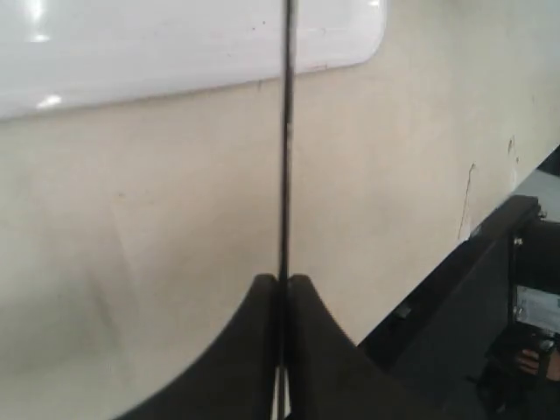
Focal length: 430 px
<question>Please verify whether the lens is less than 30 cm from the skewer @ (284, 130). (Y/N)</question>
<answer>Y</answer>
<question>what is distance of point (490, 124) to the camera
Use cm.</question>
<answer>approximately 40.0 cm</answer>
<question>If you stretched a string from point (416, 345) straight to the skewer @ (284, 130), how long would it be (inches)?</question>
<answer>approximately 10.8 in</answer>
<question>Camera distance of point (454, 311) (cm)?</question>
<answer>approximately 38.4 cm</answer>
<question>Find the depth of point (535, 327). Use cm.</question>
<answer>approximately 40.8 cm</answer>
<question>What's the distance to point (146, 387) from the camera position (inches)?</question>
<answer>approximately 6.4 in</answer>
